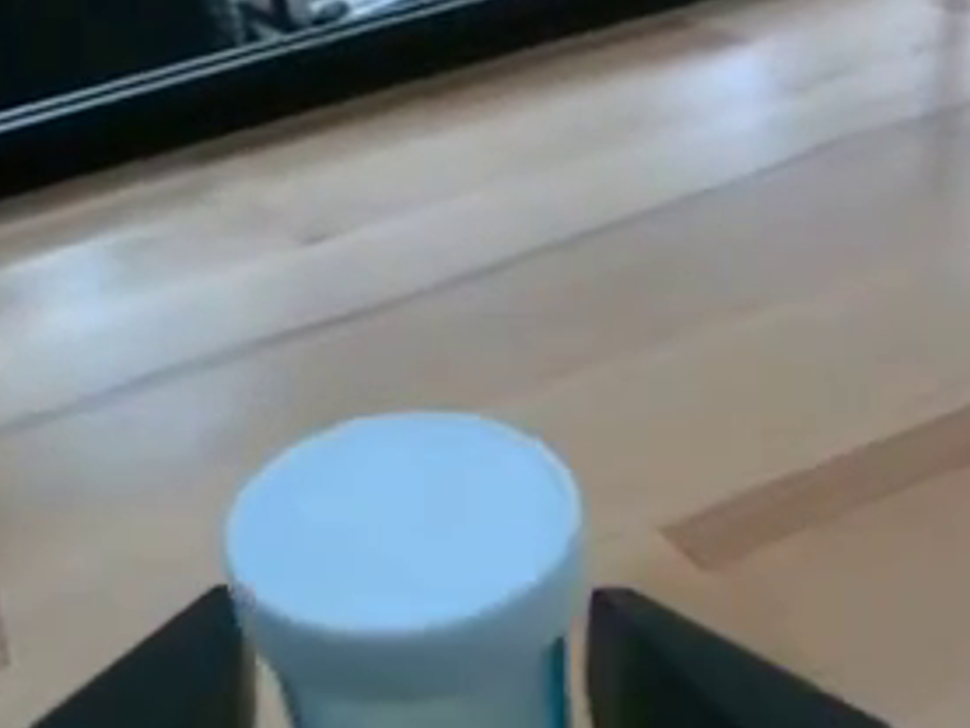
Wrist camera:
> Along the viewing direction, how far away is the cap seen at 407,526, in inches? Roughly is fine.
3
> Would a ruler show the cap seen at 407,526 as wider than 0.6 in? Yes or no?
yes
